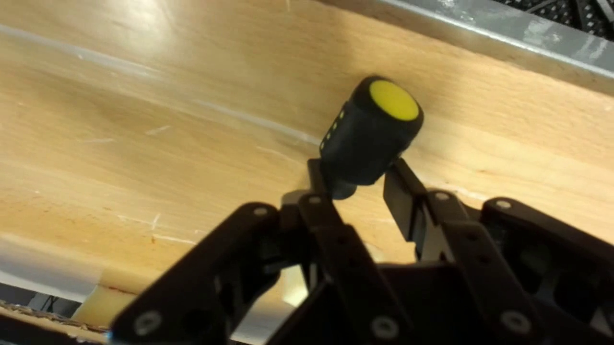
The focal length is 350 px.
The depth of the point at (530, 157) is 0.177 m.
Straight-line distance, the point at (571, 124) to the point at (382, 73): 0.091 m.
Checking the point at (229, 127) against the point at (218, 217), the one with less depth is the point at (229, 127).
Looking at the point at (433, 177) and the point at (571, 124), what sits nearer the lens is the point at (571, 124).
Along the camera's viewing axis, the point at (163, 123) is 0.190 m out.
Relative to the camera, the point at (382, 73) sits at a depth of 0.152 m.
